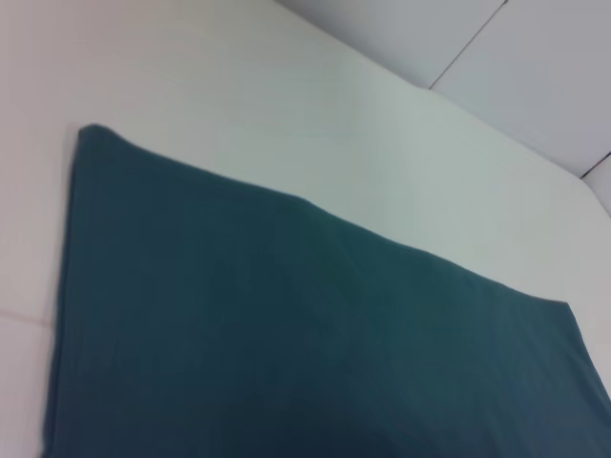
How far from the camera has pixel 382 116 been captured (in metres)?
0.705

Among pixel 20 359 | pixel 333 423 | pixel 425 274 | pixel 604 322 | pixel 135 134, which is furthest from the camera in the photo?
pixel 604 322

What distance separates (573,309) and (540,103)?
39.2cm

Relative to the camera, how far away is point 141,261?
343mm

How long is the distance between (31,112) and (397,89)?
53.2 cm

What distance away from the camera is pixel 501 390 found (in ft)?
1.539

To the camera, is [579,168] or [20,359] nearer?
[20,359]

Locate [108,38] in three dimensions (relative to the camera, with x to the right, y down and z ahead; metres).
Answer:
(-0.156, -0.159, 0.481)

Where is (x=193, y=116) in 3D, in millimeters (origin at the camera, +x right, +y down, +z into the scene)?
(-87, -95, 478)

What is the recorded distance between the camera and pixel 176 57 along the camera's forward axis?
1.713ft

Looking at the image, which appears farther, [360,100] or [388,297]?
[360,100]

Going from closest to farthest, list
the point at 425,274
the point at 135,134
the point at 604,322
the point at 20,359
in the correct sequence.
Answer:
the point at 20,359, the point at 135,134, the point at 425,274, the point at 604,322

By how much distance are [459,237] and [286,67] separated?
262mm

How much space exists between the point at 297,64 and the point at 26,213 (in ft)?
1.349

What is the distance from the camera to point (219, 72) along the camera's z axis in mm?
549

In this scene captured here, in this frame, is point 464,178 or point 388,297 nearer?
point 388,297

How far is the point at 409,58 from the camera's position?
82.6 cm

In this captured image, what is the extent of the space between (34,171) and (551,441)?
0.421m

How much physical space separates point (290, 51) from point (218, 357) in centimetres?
44.7

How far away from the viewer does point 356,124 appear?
64.9 cm

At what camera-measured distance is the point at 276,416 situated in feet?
1.079

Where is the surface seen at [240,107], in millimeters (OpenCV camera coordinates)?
(-54, -114, 531)

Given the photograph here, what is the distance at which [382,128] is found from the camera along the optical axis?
26.81 inches
